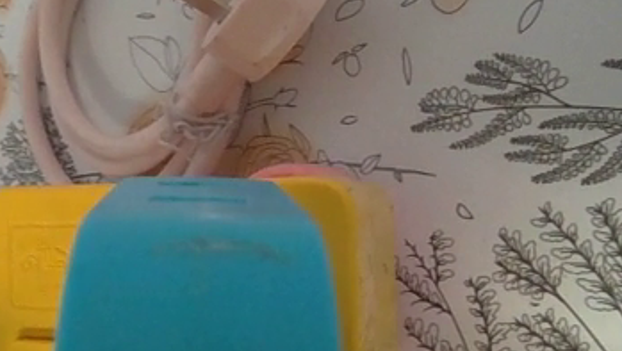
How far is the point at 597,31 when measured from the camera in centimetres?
16.5

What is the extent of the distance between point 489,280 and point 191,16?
0.112 meters

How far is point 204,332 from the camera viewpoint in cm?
6.2

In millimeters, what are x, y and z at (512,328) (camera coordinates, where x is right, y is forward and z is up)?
(40, 173, -32)

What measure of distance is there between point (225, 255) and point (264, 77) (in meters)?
0.147

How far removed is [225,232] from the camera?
0.224 ft

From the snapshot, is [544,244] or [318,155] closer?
[544,244]

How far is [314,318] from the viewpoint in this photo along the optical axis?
0.065m

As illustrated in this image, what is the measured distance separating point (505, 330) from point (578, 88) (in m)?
0.052

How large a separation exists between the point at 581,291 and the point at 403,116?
5.3 cm

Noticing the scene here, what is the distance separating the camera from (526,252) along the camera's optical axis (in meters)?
0.171

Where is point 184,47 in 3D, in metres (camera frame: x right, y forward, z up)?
(-0.038, 0.226, 0.038)

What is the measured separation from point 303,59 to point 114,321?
0.148 m

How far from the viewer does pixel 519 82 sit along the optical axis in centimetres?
17.3

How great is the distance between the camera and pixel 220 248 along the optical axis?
0.066 metres

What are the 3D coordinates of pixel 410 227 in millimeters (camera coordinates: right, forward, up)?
(22, 186, -12)

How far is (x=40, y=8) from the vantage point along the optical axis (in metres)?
0.263

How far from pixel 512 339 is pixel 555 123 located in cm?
4.6

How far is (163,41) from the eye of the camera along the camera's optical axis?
23.1 cm
